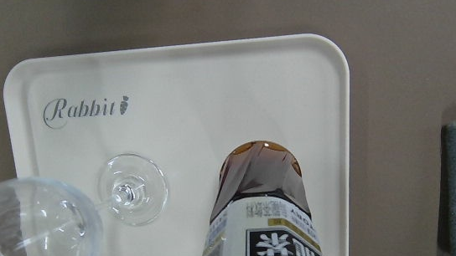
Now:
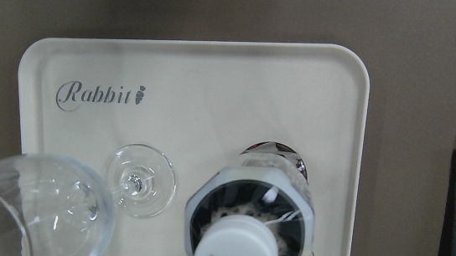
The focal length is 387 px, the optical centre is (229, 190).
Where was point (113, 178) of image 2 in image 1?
[106, 189]
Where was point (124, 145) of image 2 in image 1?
[113, 156]
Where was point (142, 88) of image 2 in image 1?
[126, 98]
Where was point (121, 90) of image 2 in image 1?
[105, 102]
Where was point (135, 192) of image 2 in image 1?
[127, 202]
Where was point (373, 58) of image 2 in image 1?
[351, 44]
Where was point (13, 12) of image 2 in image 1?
out of view
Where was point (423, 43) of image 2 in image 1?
[400, 23]
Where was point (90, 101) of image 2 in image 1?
[76, 116]
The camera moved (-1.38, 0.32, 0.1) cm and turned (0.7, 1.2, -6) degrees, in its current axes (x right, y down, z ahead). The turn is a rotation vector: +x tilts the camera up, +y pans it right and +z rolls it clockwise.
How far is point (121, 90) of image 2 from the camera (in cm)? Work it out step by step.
Match in image 1: (105, 102)
Lens distortion: small
Without the rotation = (105, 102) rotated by (-0.7, -1.2, 6) degrees = (106, 93)
Disparity in x = 106 − 121 = -15 px
Pixels from centre = 106 − 229 = -123 px
Depth = (focal length × move right − pixels from centre × move ahead) ÷ disparity = (387 × (-1.38) − (-123) × 0.1) ÷ (-15) = (-534.06 − (-12.3)) ÷ (-15) = -521.76 ÷ (-15) = 34.8 cm
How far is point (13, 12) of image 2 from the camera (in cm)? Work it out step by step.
Match in image 1: out of view, so can't triangulate
Depth by eye ≈ 35.1 cm
